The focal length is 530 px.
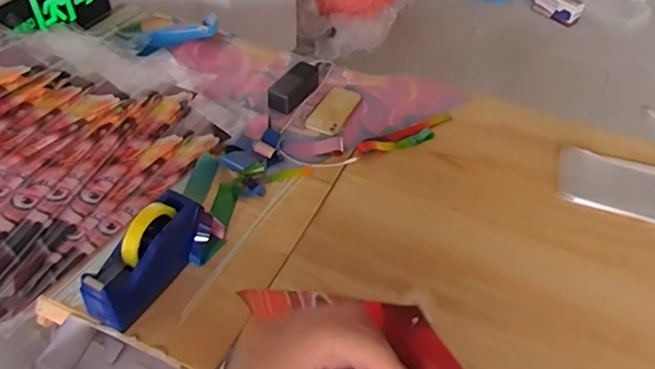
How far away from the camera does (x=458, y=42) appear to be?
7.636 ft

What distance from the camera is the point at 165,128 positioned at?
1.004 m

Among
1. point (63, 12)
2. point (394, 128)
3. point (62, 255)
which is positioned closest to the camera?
point (62, 255)

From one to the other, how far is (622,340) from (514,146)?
40.8 centimetres

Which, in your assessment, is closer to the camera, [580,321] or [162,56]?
[580,321]

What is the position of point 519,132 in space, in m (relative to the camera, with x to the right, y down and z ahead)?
(0.393, -0.106, 1.085)

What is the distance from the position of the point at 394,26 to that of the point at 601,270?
1635 mm

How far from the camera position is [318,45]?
2.178 meters

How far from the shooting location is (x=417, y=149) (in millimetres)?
1057

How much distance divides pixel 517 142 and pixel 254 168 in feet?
1.728

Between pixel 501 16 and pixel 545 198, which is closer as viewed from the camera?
pixel 545 198

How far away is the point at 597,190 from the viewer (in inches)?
38.66

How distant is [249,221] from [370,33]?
149.5 centimetres

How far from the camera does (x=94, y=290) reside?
0.710 meters

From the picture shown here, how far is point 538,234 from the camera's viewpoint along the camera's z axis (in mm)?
936

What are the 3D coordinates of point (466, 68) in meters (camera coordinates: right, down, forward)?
(0.586, -0.490, 2.239)

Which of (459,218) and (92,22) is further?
(92,22)

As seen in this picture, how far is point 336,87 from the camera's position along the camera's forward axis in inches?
46.33

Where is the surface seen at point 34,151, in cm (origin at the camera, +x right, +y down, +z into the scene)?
(-48.4, -5.4, 87.6)

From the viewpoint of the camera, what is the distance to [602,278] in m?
0.881

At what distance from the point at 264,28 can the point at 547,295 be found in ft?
4.615

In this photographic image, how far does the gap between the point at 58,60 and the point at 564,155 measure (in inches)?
38.00

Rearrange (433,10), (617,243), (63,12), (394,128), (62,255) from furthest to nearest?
(433,10)
(63,12)
(394,128)
(617,243)
(62,255)
